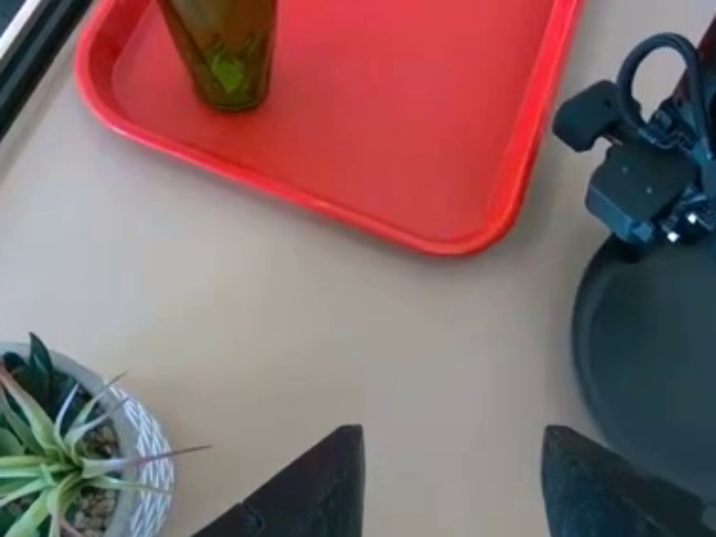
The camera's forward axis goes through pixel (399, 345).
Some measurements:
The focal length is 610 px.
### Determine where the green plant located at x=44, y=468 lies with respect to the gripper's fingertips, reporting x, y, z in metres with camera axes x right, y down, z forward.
(-0.157, 0.031, 0.141)

